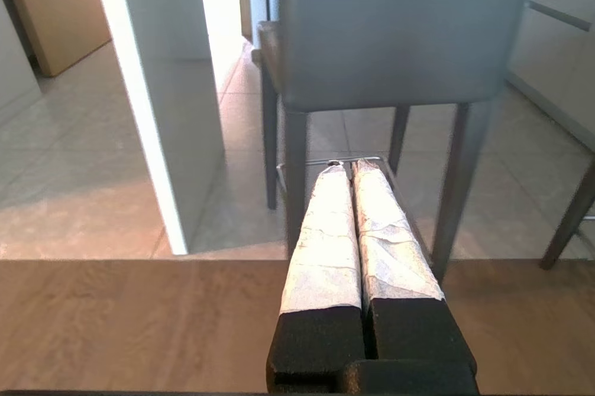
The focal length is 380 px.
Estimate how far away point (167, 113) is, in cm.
88.9
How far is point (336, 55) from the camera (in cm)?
54.9
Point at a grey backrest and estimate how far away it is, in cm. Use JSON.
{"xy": [394, 42], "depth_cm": 55.0}
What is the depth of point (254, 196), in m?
1.274
